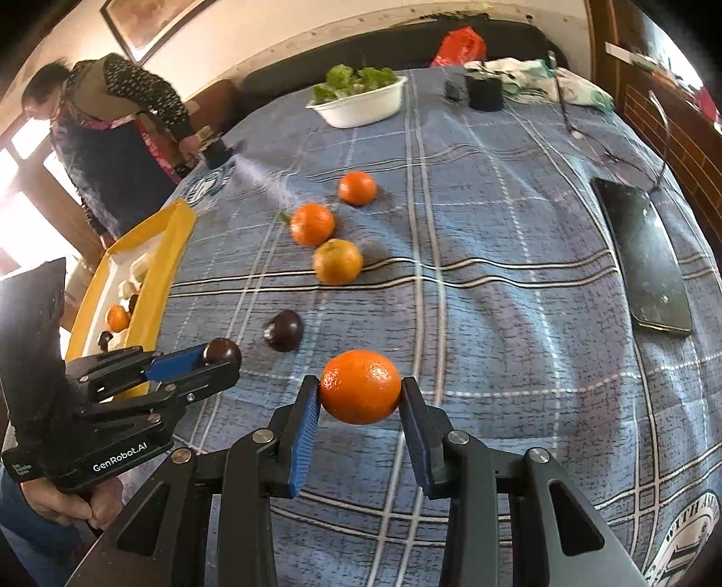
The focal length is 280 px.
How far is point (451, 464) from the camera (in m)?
0.07
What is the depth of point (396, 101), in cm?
30.5
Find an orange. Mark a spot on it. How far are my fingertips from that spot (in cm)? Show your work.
Where the fingertips would meet: at (359, 387), depth ~ 12.9 cm
Orange: at (360, 386), depth ~ 10.5 cm
Ahead = object depth - fingertip depth = 10.5 - 12.9 = -2.4 cm
Right of the fingertips ~ 0.0 cm
Down from the fingertips ~ -0.7 cm
Total distance = sqrt(ahead**2 + right**2 + down**2) = sqrt((-2.4)**2 + 0.0**2 + (-0.7)**2) = 2.5 cm
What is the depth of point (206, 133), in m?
0.42
